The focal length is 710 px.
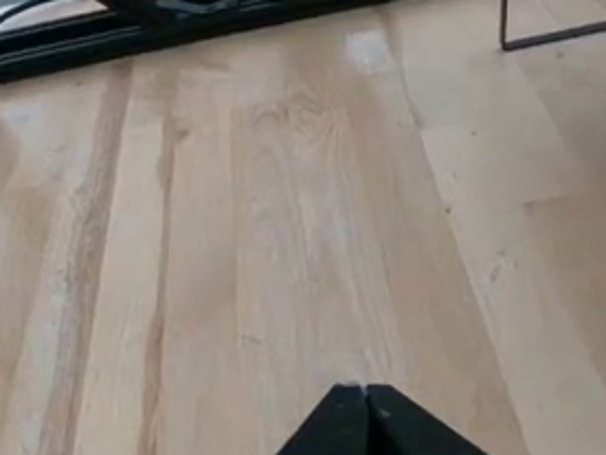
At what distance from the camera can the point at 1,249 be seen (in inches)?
20.58

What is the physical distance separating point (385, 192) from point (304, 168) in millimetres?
69

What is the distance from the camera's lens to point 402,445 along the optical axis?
0.08 metres

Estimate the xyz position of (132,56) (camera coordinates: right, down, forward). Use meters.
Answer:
(-0.168, -0.168, 0.713)

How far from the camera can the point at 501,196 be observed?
0.47m

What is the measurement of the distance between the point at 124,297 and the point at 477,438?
0.797 ft

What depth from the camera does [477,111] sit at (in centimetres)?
54.5

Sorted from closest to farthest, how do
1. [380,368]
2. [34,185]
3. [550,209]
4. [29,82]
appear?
[380,368], [550,209], [34,185], [29,82]

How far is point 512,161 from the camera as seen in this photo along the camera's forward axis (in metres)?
0.49

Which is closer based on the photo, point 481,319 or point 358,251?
point 481,319

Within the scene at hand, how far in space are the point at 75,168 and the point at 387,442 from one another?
21.39 inches

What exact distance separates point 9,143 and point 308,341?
0.37 meters

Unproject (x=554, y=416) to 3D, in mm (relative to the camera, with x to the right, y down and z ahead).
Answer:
(125, 94, 347)

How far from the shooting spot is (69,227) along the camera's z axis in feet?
1.73

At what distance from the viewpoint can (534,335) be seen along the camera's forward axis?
1.262 feet

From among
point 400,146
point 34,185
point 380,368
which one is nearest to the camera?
point 380,368

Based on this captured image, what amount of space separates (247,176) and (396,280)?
0.521ft

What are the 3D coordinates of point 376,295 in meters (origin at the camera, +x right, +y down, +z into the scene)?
(0.044, 0.042, 0.426)

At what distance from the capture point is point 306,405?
37.6 cm

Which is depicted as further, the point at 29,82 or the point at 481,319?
the point at 29,82

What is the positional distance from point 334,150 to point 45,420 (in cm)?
28.0

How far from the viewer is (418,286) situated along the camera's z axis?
425mm

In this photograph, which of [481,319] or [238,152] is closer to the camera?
[481,319]
